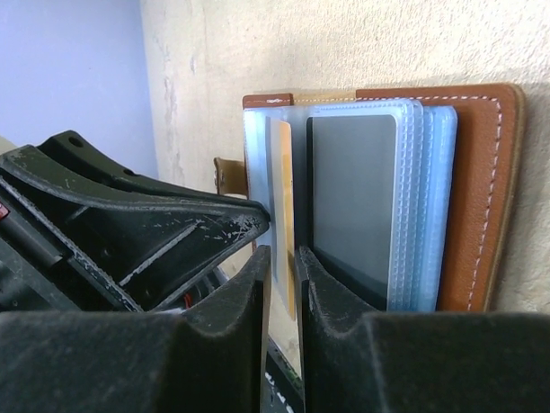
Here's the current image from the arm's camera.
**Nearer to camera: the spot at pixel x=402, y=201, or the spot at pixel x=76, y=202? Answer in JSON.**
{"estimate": "spot at pixel x=402, y=201"}

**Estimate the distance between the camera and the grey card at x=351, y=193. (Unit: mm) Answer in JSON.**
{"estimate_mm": 112}

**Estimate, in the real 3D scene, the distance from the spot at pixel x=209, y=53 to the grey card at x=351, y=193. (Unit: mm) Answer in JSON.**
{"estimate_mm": 208}

